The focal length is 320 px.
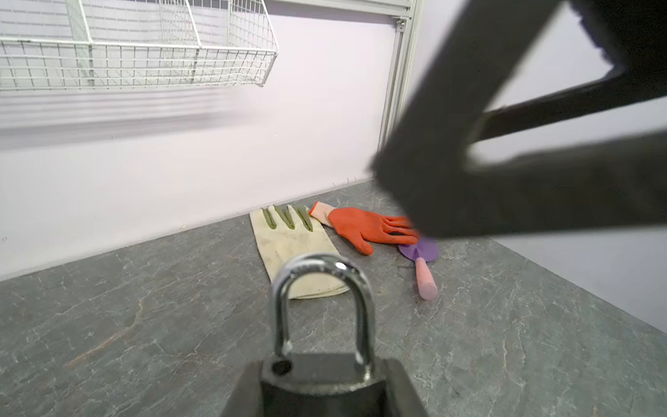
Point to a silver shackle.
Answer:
[322,272]

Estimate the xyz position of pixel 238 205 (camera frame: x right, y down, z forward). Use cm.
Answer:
(-20.4, -0.6, 68.5)

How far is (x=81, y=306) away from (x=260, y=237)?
271mm

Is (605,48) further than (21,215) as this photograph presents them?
No

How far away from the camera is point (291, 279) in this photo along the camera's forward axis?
0.300 ft

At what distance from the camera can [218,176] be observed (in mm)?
632

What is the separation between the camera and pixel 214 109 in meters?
0.581

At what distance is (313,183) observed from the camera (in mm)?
807

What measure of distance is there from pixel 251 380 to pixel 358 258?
49.6 centimetres

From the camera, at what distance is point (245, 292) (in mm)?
475

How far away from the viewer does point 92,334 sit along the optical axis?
387mm

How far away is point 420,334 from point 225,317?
0.263 m

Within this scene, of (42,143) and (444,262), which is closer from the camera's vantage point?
(42,143)

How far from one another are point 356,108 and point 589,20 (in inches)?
28.15

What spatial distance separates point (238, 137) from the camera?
2.067 ft

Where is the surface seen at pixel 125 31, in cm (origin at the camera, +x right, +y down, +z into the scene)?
(-29.6, -23.5, 43.8)

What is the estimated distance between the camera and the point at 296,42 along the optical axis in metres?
0.634

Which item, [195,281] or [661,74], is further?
[195,281]
